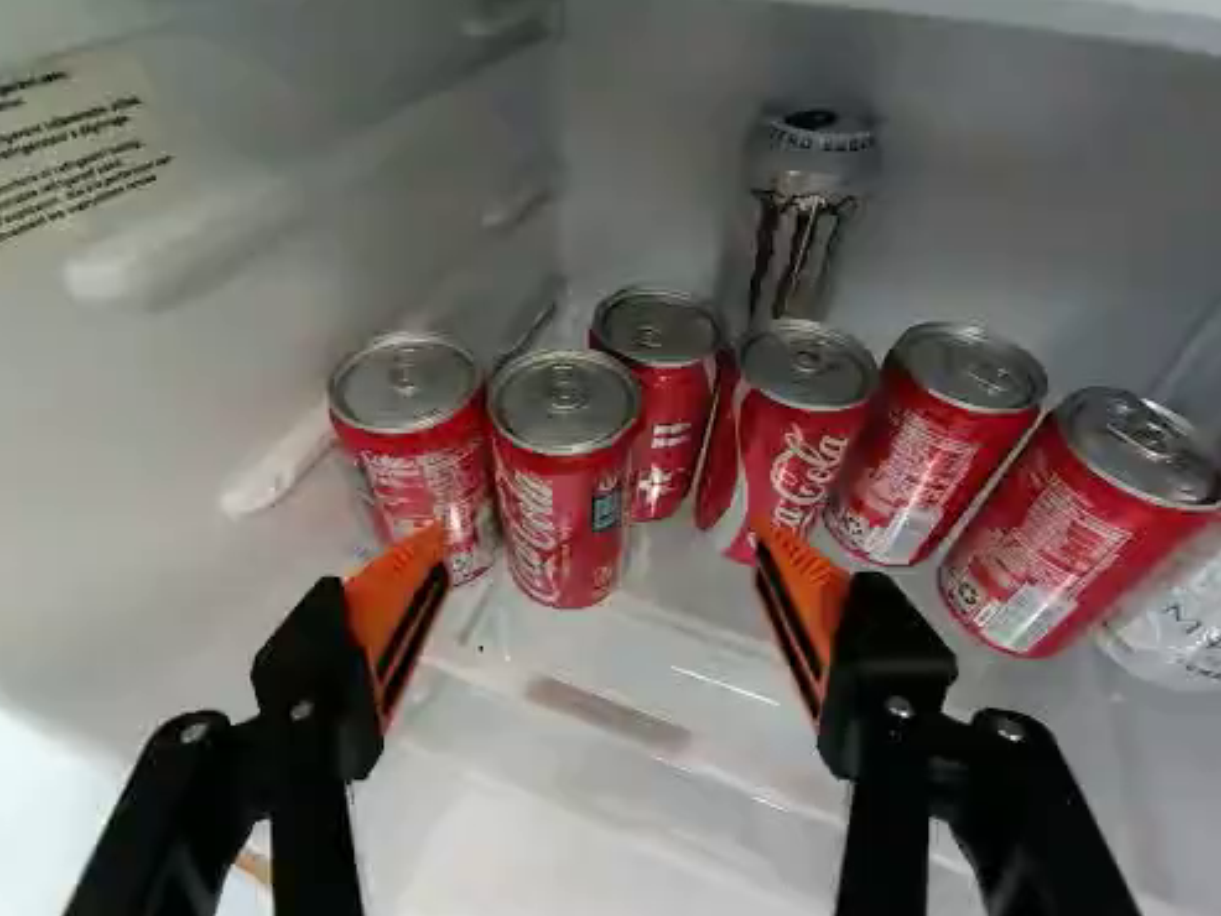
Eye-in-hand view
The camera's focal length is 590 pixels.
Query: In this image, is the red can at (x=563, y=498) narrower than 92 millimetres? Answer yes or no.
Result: Yes
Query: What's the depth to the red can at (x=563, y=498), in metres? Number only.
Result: 0.200
